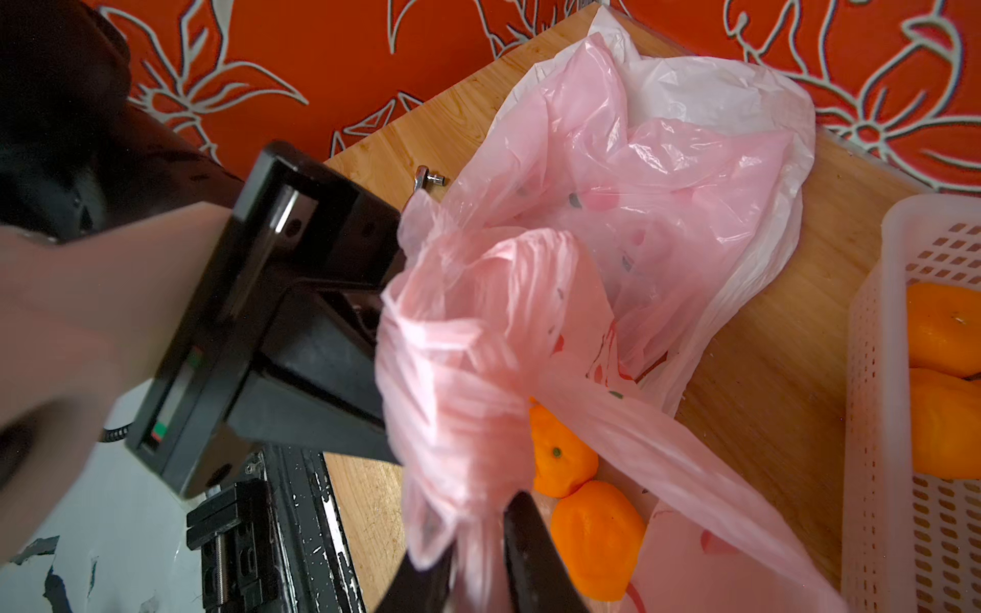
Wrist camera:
Operator: What's the distance from the claw tips to the orange at (598, 524)? Roughly is fine.
Robot: roughly 232 millimetres
Operator: What's the distance from the claw tips to the pink bag at (598, 209)? Roughly is fine.
Robot: roughly 400 millimetres
